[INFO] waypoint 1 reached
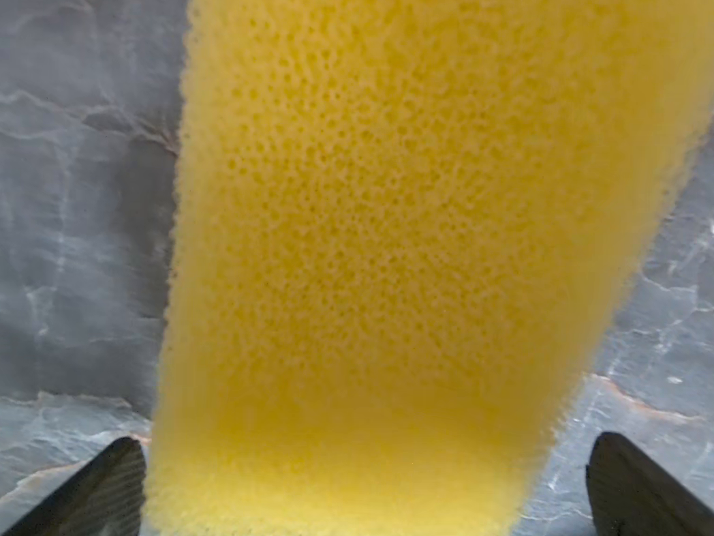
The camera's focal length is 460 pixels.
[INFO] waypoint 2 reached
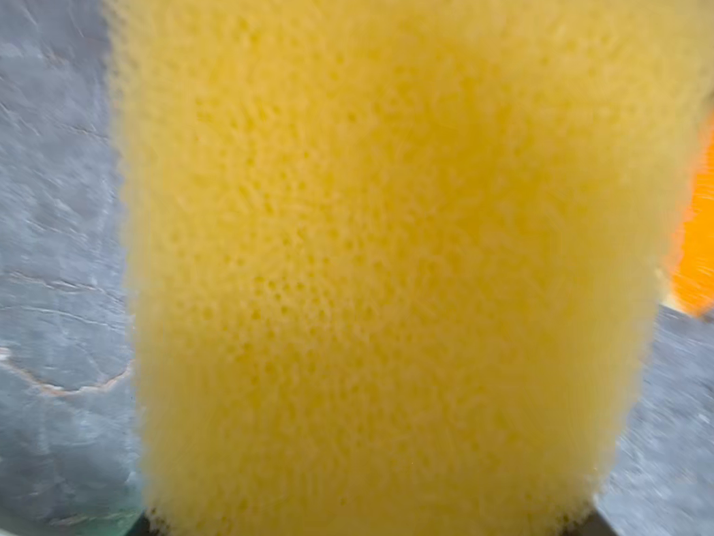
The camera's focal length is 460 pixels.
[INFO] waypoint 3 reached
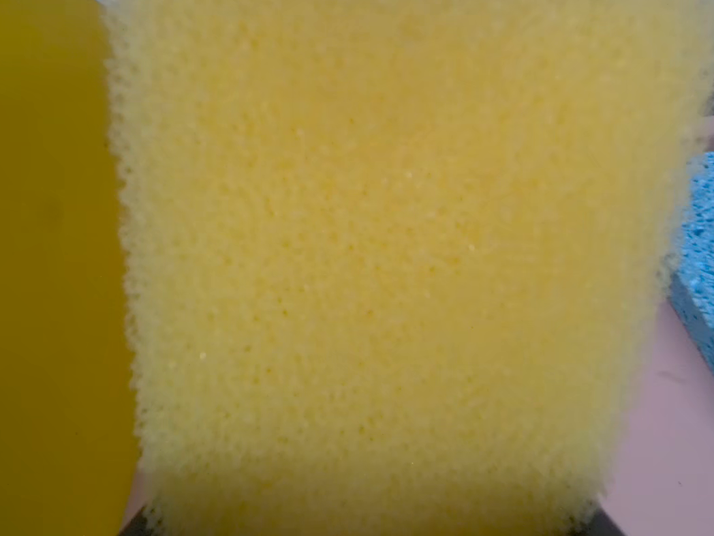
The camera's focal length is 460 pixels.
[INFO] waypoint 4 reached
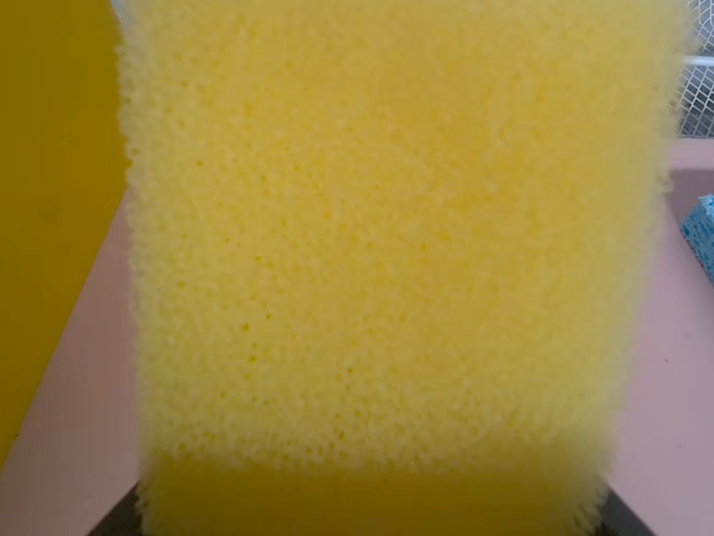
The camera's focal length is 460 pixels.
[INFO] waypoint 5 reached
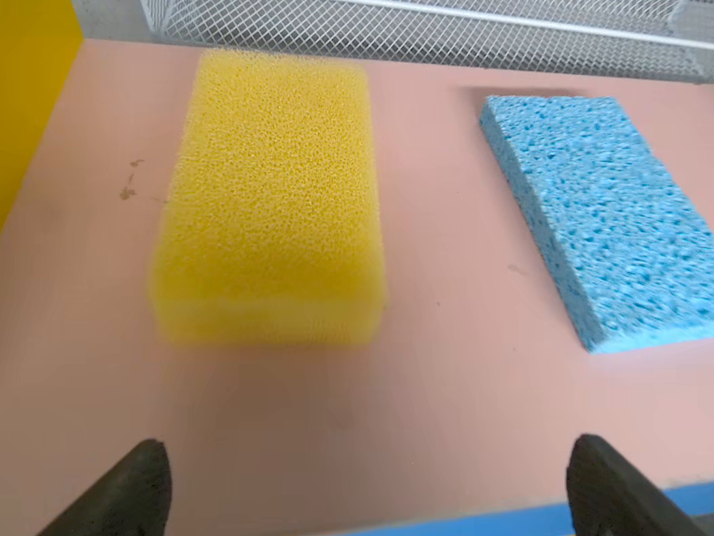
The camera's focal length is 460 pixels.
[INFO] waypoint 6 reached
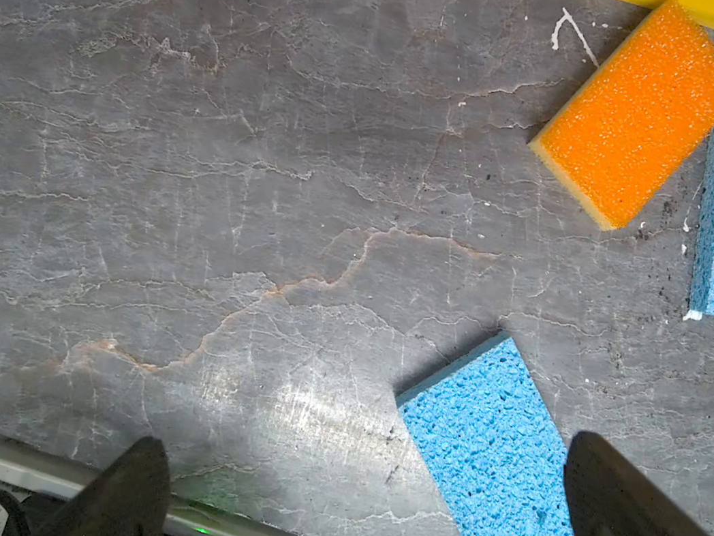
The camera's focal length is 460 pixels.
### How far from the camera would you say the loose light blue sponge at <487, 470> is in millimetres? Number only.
273

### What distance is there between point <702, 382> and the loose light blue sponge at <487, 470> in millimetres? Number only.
148

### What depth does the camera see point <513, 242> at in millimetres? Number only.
278

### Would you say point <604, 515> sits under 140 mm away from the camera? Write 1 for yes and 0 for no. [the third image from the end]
1

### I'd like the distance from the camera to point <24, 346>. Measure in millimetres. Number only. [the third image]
124

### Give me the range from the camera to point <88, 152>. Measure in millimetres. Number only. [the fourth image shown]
138

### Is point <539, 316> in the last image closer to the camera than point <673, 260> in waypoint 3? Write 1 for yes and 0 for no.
0

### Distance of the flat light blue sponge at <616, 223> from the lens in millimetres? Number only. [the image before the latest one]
182

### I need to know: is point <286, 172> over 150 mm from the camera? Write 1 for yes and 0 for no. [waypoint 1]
0

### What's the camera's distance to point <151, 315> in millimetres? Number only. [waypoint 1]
98

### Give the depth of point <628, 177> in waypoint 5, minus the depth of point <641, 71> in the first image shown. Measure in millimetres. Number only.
117

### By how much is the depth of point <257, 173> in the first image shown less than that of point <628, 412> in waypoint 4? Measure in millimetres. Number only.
40

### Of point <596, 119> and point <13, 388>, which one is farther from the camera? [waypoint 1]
point <13, 388>

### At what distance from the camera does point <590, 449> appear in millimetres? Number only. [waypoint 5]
92

